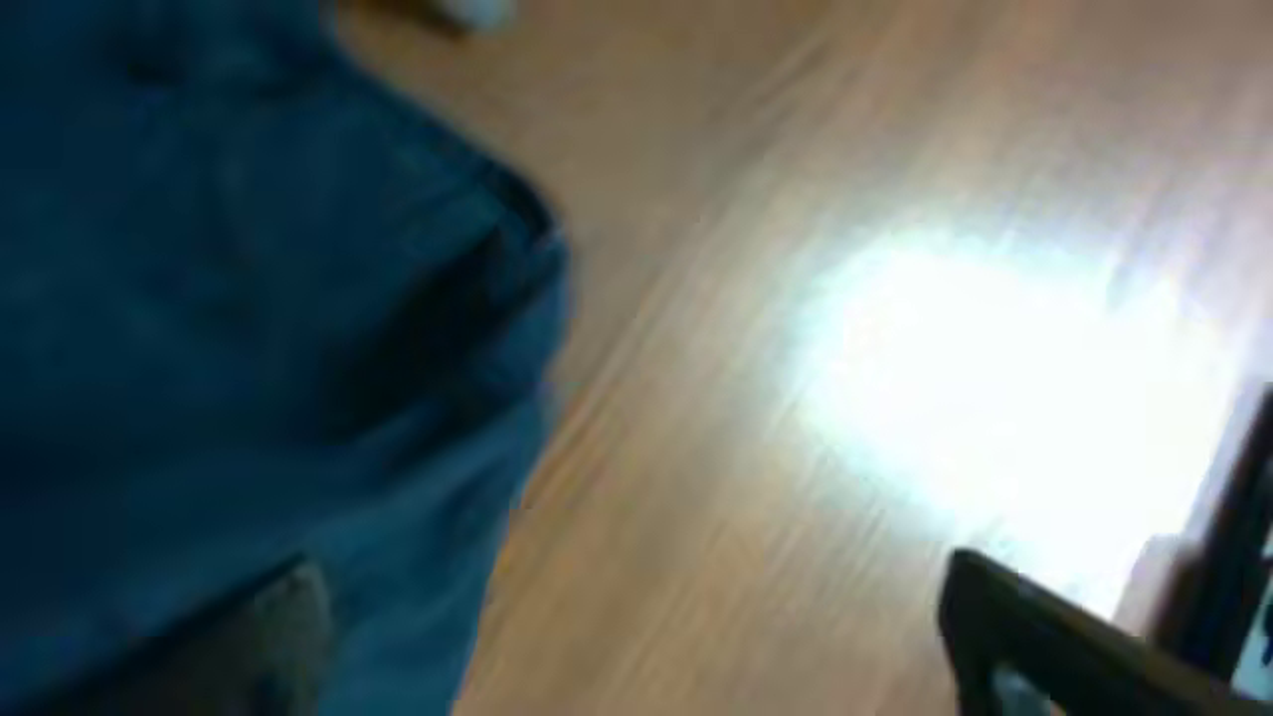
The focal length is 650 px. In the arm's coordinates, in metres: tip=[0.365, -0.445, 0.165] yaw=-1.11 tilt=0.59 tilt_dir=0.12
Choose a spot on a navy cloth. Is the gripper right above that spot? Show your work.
Navy cloth: pixel (285, 265)
Going straight down, the gripper lands at: (542, 480)
Error right in the picture ~ -0.098 m
Error up in the picture ~ 0.081 m
Picture right, in the arm's axes = (cos(yaw), sin(yaw)) = (cos(-1.11), sin(-1.11)) = (0.445, -0.896)
Picture up, in the arm's axes = (-sin(yaw), cos(yaw)) = (0.896, 0.445)
Move = error right * picture right + error up * picture up = -0.098 * (0.445, -0.896) + 0.081 * (0.896, 0.445) = (0.029, 0.124) m
New position = tip + move = (0.365, -0.445) + (0.029, 0.124) = (0.394, -0.321) m
Distance to move = sqrt(0.029**2 + 0.124**2) = 0.127 m
Lined up (within 0.02 m)? 0.127 >= 0.02, so no
